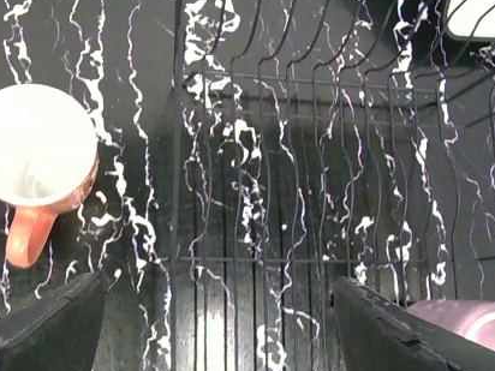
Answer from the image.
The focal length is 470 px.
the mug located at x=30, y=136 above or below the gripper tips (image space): above
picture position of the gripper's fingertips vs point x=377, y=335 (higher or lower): higher
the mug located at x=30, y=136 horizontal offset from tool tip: left 14.3 centimetres
